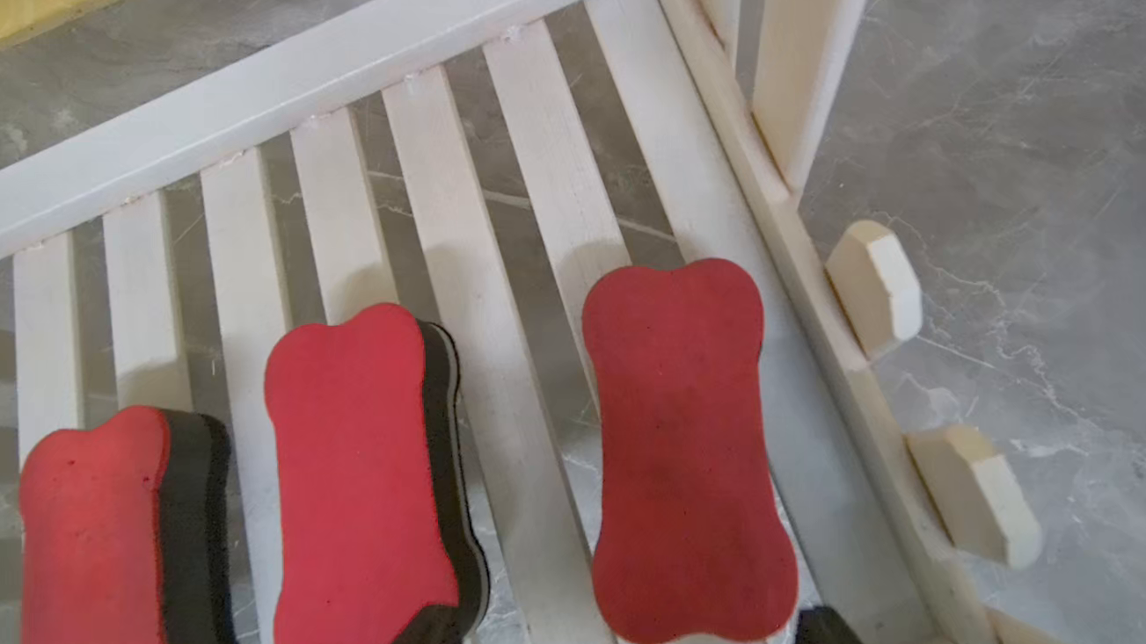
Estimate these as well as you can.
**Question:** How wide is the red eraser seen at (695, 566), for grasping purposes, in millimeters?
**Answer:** 32 mm.

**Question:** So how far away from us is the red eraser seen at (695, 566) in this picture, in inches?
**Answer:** 4.5 in.

